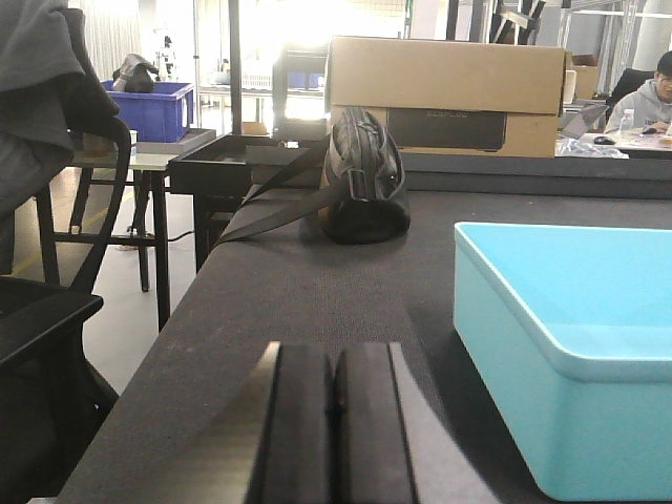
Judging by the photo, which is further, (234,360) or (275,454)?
(234,360)

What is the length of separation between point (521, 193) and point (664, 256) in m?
0.530

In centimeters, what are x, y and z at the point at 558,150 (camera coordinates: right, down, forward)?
(50.1, -17.2, 109.9)

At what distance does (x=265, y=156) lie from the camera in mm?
981

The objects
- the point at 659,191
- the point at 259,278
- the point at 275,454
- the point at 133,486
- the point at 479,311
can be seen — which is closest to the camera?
the point at 275,454

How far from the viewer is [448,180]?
100.7cm

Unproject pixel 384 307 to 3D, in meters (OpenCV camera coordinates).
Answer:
(0.064, 0.079, 0.532)

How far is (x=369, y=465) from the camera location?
0.075 metres

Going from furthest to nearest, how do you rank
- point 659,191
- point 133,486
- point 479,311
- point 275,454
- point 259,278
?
point 659,191, point 259,278, point 479,311, point 133,486, point 275,454

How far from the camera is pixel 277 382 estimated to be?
0.095m

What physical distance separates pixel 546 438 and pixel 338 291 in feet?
0.993

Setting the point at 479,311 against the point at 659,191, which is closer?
the point at 479,311

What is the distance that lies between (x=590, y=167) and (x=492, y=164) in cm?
18.7

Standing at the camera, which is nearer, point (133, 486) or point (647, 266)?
point (133, 486)

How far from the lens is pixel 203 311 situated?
1.667 ft

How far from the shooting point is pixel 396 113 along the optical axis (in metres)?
1.046

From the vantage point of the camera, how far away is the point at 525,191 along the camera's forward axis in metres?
1.003

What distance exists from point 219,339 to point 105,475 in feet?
0.540

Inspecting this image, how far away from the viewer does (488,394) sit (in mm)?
389

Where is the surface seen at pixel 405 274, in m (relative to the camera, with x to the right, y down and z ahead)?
(0.100, 0.053, 0.624)

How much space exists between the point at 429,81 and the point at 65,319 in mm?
793

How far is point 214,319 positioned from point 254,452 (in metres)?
0.430

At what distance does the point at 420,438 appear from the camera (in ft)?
0.263
